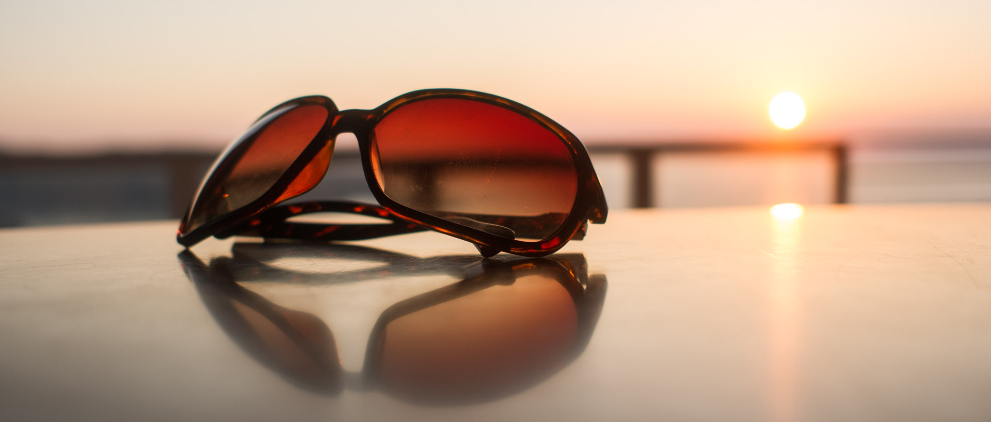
Question: What's the depth of the sunglasses near [406, 175] in this frame?
A) 16 in
B) 7 in
Answer: B)

Question: Distance of the tinted lens near [476, 168] from the lens?
A) 12 in
B) 5 in
C) 19 in
D) 7 in
Answer: D)

